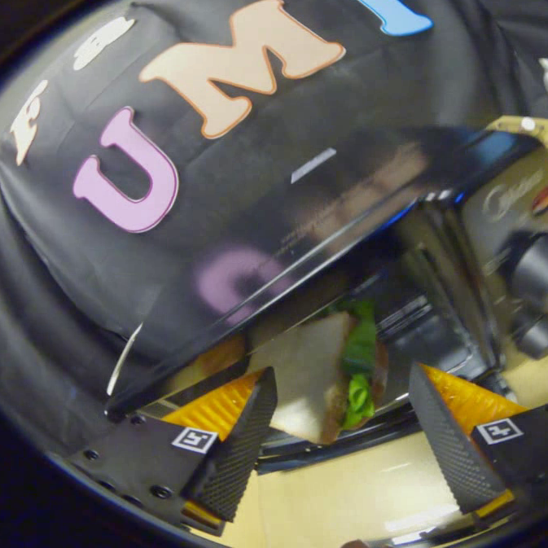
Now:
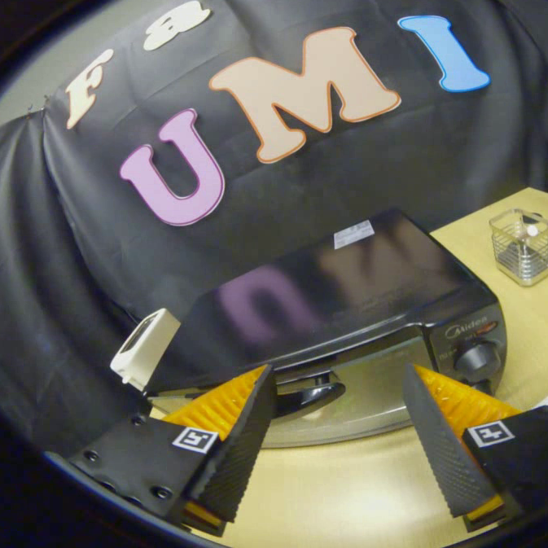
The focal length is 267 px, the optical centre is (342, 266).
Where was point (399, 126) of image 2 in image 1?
[350, 74]
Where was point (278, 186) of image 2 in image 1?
[234, 161]
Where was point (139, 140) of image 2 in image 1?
[84, 153]
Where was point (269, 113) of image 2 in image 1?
[207, 89]
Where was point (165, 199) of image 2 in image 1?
[123, 207]
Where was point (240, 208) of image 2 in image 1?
[200, 196]
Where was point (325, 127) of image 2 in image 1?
[269, 89]
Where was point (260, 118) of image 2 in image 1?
[199, 96]
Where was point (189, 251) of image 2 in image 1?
[161, 256]
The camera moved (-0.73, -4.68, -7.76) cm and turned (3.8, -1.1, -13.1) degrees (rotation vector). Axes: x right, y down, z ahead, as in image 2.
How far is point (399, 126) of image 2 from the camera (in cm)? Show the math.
Same point in image 1: (350, 74)
Lens distortion: too large to triangulate
Depth by eye: about 50.9 cm
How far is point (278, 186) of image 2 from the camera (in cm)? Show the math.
Same point in image 1: (234, 161)
Lens distortion: too large to triangulate
Depth by eye: about 56.8 cm
